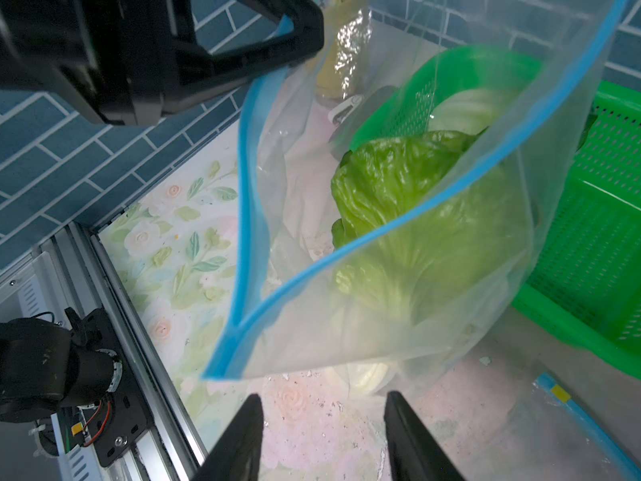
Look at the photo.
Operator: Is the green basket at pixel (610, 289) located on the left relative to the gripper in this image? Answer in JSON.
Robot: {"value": false}
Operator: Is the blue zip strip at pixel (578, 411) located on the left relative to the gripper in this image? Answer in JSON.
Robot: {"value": false}
